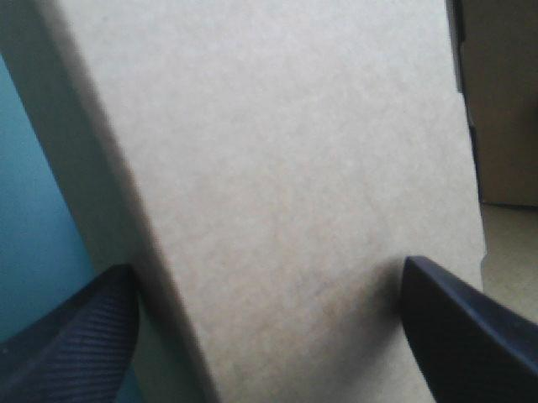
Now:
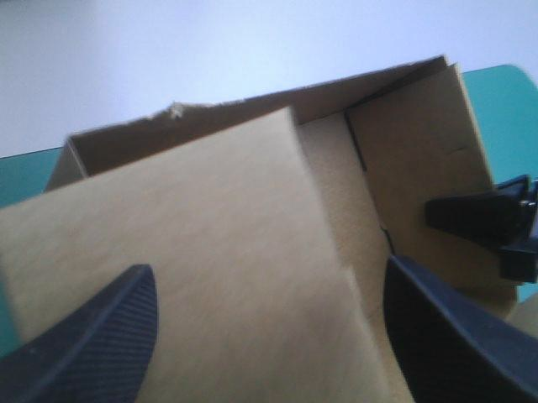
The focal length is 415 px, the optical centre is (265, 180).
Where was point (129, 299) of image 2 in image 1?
on the gripper
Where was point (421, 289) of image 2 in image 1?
on the gripper
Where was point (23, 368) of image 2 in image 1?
on the gripper
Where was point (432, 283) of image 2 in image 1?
on the gripper
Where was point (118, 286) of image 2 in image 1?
on the gripper
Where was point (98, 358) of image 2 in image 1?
on the gripper
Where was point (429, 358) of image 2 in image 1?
on the gripper
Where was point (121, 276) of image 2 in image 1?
on the gripper
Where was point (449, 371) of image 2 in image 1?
on the gripper
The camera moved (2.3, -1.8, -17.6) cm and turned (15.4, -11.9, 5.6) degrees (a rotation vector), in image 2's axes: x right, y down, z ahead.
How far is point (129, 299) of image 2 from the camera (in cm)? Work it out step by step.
Match in image 1: it moves with the camera, so can't triangulate
Depth ≈ 9.9 cm
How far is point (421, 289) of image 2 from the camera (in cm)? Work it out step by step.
Match in image 1: it moves with the camera, so can't triangulate
Depth ≈ 9.5 cm
